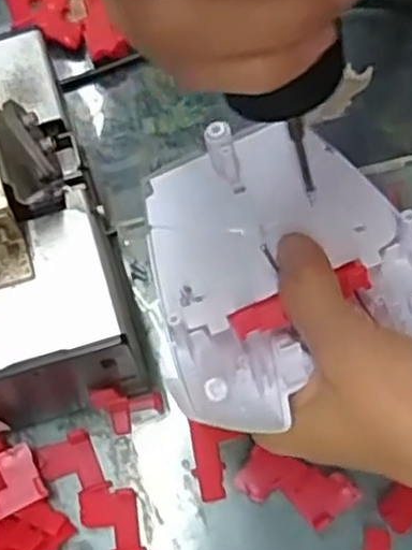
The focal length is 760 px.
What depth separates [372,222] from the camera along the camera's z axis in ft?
0.891

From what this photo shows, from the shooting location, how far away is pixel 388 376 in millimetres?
228

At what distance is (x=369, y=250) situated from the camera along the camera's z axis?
0.875 feet

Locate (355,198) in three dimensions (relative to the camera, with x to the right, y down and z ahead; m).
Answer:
(0.052, -0.026, 0.275)

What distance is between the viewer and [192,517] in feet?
0.983

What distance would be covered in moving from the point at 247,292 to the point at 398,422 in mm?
69

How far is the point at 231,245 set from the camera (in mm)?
275

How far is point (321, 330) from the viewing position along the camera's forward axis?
23.4 cm

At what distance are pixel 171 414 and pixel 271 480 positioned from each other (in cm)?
5.0

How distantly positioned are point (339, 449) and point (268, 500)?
0.067 metres

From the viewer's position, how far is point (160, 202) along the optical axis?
0.288 meters

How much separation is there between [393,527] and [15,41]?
231 mm

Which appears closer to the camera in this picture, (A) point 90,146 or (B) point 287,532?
(B) point 287,532

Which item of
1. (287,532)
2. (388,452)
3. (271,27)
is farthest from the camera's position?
(287,532)

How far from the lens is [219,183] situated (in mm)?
287

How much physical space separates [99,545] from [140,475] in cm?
3.2

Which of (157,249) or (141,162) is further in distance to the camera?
(141,162)

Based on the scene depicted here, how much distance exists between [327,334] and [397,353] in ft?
0.071

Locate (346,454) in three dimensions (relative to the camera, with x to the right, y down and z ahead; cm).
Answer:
(4.5, 5.8, 24.4)

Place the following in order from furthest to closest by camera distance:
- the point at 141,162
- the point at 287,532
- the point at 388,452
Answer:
the point at 141,162 > the point at 287,532 > the point at 388,452

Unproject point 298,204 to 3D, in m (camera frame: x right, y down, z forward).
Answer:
(0.033, -0.025, 0.279)

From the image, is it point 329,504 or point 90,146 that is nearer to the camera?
point 329,504

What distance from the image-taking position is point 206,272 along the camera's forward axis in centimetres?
27.2
